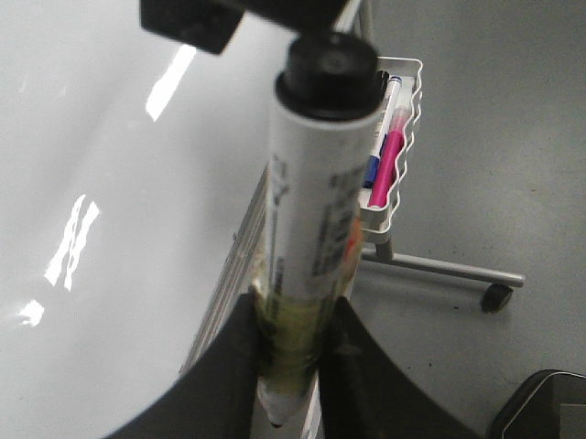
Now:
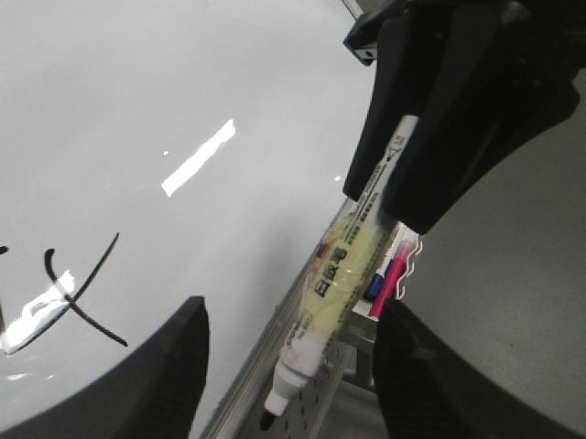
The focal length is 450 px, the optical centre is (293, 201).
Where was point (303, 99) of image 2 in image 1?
out of view
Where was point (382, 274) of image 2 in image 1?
[377, 155]
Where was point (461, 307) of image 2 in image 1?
[477, 163]
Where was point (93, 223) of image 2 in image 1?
out of view
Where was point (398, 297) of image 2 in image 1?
[399, 177]
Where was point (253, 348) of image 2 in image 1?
[212, 295]
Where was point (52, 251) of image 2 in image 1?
out of view
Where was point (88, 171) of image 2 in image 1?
out of view
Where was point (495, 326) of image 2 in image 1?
[514, 174]
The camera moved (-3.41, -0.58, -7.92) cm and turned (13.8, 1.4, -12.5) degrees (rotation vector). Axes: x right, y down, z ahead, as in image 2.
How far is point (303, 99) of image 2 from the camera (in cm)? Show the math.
In image 1: out of view, so can't triangulate
Depth ≈ 35.9 cm
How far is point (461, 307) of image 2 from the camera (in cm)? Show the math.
In image 1: (477, 163)
Lens distortion: small
Corrected for the turn = (477, 163) rotated by (-13.8, -1.4, 12.5) degrees = (460, 311)
Disparity in y = 311 - 307 = 4 px, too small to triangulate
Depth ≈ 133.0 cm
